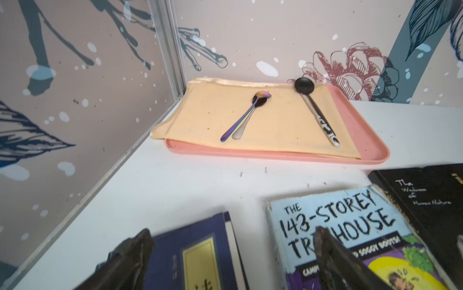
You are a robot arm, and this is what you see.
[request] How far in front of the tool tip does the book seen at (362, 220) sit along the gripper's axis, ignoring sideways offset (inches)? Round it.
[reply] Approx. 2 inches.
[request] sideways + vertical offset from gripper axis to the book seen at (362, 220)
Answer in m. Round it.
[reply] 0.14 metres right and 0.06 metres down.
